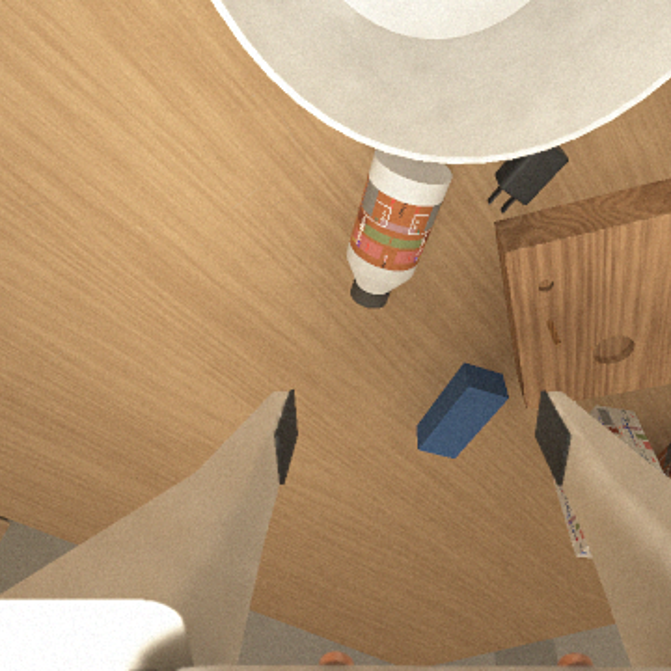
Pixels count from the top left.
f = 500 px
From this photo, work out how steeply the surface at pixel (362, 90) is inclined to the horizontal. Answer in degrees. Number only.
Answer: 87
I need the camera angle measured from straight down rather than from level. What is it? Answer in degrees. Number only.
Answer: 42
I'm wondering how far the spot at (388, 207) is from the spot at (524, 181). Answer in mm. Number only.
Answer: 95
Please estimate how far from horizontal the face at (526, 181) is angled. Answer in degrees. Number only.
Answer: 0
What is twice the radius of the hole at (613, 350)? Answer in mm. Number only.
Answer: 32
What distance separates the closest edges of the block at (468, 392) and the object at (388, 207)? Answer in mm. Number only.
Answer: 123
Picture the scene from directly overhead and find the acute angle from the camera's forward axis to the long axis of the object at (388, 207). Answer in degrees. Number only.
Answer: 9
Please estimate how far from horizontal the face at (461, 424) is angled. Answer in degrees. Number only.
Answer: 0
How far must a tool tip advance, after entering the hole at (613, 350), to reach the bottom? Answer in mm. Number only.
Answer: 8
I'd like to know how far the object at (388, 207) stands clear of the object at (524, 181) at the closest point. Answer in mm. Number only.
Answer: 35
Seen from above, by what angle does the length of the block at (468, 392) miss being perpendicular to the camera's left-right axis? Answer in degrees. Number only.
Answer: 15
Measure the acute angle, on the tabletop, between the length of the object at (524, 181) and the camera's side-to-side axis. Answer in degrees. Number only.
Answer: 60
